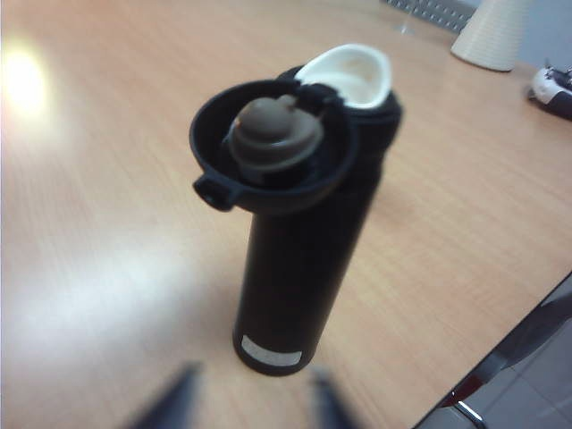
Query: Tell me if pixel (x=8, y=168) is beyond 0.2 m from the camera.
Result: yes
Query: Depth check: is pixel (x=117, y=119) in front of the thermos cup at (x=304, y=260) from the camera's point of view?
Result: no
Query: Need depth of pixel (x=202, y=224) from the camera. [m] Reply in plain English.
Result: Its depth is about 0.392 m.
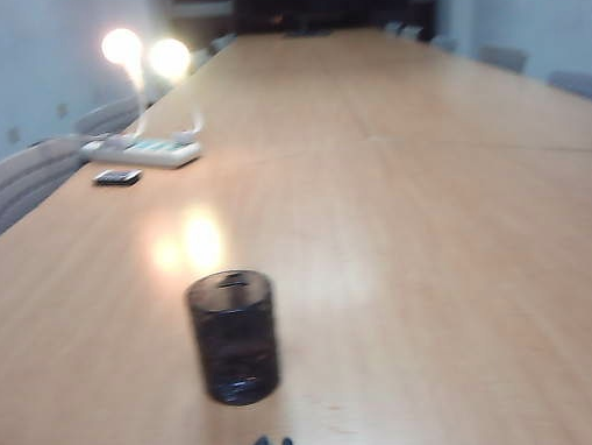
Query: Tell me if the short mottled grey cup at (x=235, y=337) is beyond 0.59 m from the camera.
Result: no
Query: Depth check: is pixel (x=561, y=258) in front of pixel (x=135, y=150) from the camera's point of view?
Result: yes
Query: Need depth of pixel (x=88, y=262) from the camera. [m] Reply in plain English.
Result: Its depth is about 0.776 m.
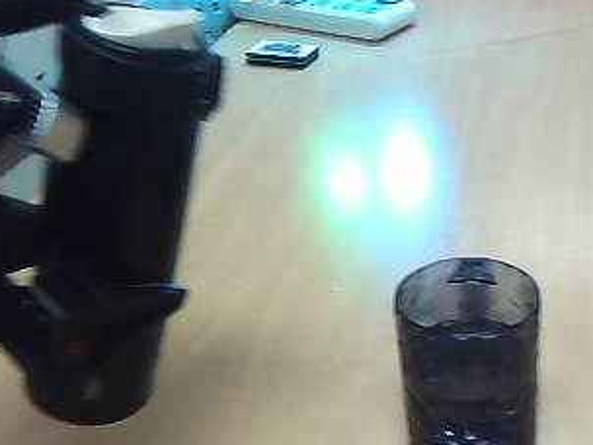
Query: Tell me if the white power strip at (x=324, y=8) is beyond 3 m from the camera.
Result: no
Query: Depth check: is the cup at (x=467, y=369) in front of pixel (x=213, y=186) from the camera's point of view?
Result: yes
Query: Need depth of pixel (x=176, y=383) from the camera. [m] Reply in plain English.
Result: Its depth is about 0.582 m.
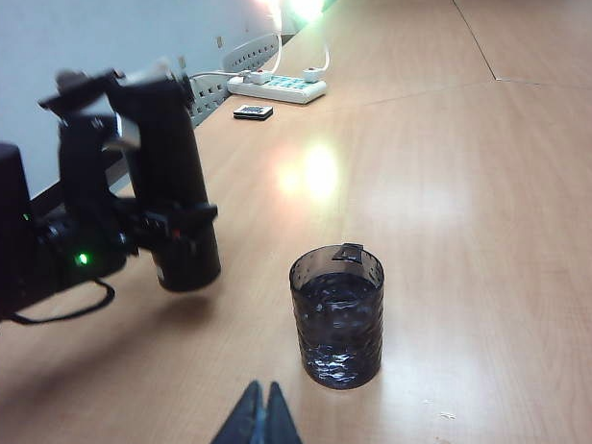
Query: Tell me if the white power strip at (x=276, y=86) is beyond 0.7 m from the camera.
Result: yes
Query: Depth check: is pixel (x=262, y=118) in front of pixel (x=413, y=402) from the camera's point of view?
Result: no
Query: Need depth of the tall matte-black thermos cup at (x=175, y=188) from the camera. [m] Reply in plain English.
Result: Its depth is about 0.401 m.
